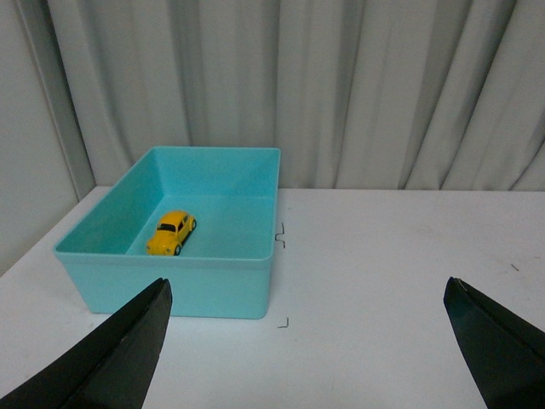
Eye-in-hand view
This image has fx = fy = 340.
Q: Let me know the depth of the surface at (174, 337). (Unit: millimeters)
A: Estimated at 386 mm.
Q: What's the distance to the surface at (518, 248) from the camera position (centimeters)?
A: The depth is 54.7 cm.
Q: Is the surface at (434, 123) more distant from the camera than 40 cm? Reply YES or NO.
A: YES
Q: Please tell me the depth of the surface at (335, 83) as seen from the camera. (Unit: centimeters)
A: Somewhere near 55.5 cm.
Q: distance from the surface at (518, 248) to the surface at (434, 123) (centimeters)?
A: My estimate is 24.8 cm.
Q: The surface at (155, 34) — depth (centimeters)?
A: 51.6 cm.
